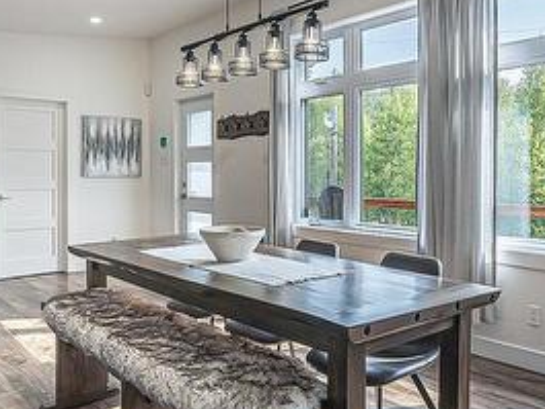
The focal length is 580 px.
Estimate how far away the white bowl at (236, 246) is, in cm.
257.8
